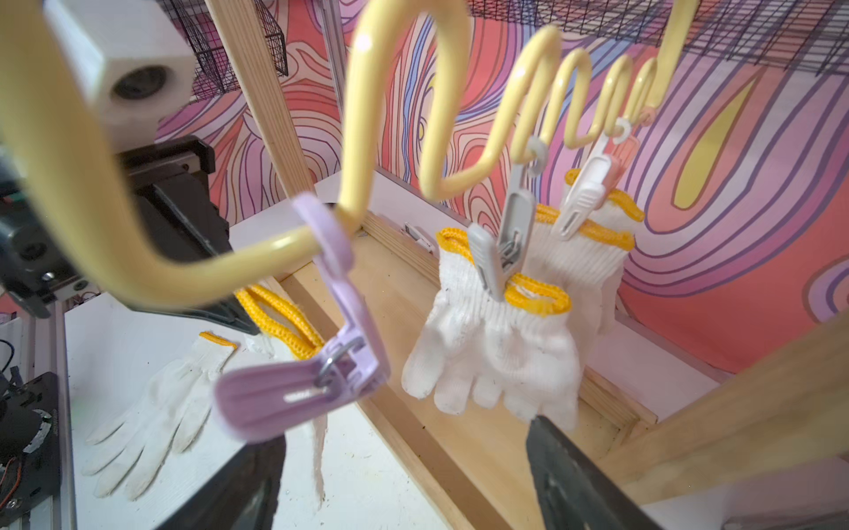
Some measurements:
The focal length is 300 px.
> A vertical partition drawn in the image halfway between the lilac clip at (258,422) and the glove at (491,348) splits the picture in two. Which part holds the glove at (491,348): right or left?
Right
> If you moved straight from the lens to each object at the same pace, which trip, to the lilac clip at (258,422) or the glove at (491,348), would be quicker?
The lilac clip
> Drawing a vertical line through the glove at (491,348), how many of the lilac clip at (258,422) and the glove at (491,348) lie strictly to its left in the picture: one or none?
One
